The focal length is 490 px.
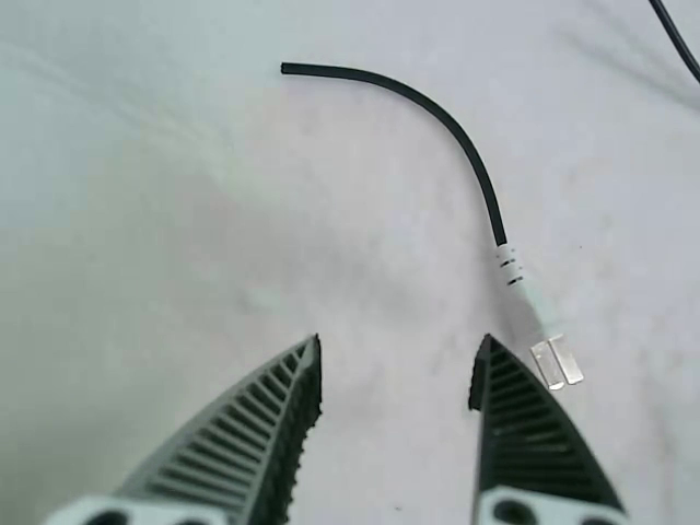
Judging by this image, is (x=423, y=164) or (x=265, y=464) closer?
(x=265, y=464)

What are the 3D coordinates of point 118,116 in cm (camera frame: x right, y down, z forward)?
(-9.3, -5.9, 19.9)

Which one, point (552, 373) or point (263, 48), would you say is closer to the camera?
point (552, 373)

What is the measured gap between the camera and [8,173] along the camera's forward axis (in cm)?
19.5

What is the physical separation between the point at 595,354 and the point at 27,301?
211 mm

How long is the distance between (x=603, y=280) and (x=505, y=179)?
0.052 m

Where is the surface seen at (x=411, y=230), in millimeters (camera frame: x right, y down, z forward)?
(23, -13, 190)

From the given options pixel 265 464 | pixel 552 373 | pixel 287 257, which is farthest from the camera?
pixel 287 257

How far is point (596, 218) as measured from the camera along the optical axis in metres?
0.191

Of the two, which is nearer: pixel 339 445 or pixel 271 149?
pixel 339 445

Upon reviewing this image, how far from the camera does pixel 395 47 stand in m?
0.204

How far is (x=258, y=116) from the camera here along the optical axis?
199 mm

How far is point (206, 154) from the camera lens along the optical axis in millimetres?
196

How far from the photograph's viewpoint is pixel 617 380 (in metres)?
0.180

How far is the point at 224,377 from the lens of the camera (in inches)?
7.10

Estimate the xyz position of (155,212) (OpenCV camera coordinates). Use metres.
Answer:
(-0.076, -0.020, 0.192)

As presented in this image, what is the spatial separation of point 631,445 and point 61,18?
280mm

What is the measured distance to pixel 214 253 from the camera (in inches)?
7.42

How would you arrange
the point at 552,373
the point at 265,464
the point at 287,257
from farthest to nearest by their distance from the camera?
the point at 287,257, the point at 552,373, the point at 265,464

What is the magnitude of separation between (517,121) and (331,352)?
117 mm

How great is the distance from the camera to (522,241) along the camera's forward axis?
0.189 meters

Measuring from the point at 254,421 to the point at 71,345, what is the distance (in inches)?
4.78

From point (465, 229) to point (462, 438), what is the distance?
0.251ft
